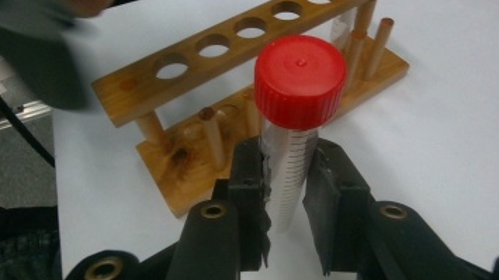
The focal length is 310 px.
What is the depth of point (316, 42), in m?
0.068
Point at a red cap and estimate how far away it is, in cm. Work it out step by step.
Location: (300, 62)
Edge pixels: (300, 35), (300, 128)
Apparent size = 128 − 35 = 93 px
True size ≈ 2.1 cm
Distance from the camera = focal length × true size / apparent size = 310 × 2.1 / 93 = 7.0 cm
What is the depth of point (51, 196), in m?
0.985
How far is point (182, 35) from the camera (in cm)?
33.6
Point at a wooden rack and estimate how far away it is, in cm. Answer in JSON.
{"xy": [186, 151], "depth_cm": 23.4}
